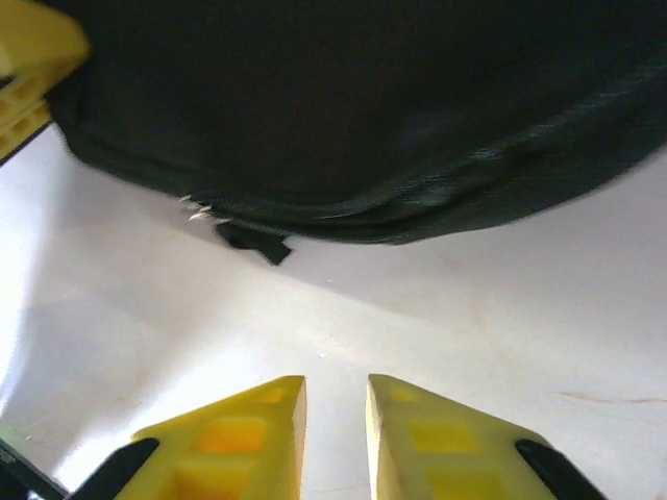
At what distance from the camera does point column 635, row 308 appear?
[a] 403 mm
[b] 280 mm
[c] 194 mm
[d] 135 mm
d
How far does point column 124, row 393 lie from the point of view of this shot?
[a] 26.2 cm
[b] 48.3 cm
a
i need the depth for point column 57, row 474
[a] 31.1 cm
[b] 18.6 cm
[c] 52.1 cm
a
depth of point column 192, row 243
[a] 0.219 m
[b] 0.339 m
a
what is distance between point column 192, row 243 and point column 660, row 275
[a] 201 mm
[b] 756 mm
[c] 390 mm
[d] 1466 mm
a
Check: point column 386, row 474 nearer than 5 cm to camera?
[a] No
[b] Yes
a
